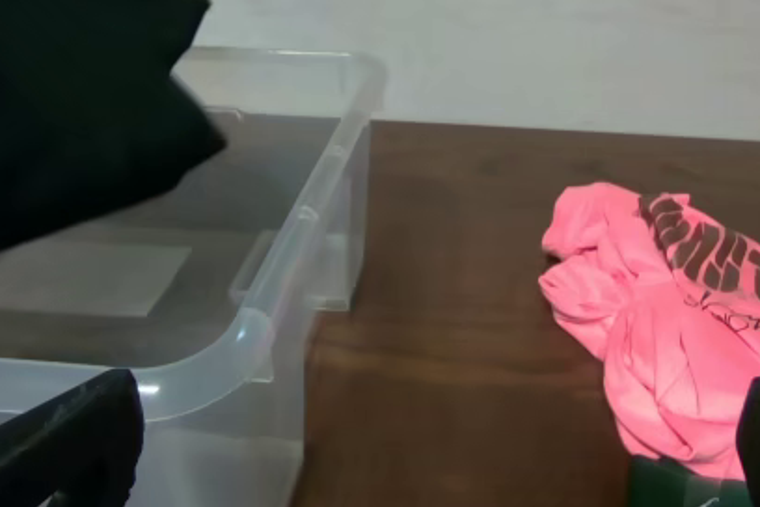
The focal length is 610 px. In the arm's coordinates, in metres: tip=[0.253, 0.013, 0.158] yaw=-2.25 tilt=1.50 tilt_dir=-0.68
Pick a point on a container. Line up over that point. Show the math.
Container: pixel (177, 289)
Going straight down, the gripper lands: below the image
Error right in the image: about -0.164 m
Error up in the image: about 0.230 m
Image right, in the arm's axes = (cos(yaw), sin(yaw)) = (cos(-2.25), sin(-2.25)) = (-0.628, -0.778)
Image up, in the arm's axes = (-sin(yaw), cos(yaw)) = (0.778, -0.628)
Move = error right * image right + error up * image up = -0.164 * (-0.628, -0.778) + 0.230 * (0.778, -0.628) = (0.282, -0.017) m
Target = tip + move = (0.253, 0.013) + (0.282, -0.017) = (0.535, -0.004) m
Length of the move = sqrt(0.282^2 + (-0.017)^2) = 0.283 m
Lined up before the move (within 0.02 m)? 0.283 >= 0.02, so no
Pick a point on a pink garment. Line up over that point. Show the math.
Pink garment: pixel (671, 295)
Going straight down, the gripper lands: below the image
Error right in the image: about 0.121 m
Error up in the image: about 0.194 m
Image right, in the arm's axes = (cos(yaw), sin(yaw)) = (cos(-2.25), sin(-2.25)) = (-0.628, -0.778)
Image up, in the arm's axes = (-sin(yaw), cos(yaw)) = (0.778, -0.628)
Move = error right * image right + error up * image up = 0.121 * (-0.628, -0.778) + 0.194 * (0.778, -0.628) = (0.075, -0.216) m
Target = tip + move = (0.253, 0.013) + (0.075, -0.216) = (0.328, -0.203) m
Length of the move = sqrt(0.075^2 + (-0.216)^2) = 0.229 m
Lined up before the move (within 0.02 m)? 0.229 >= 0.02, so no
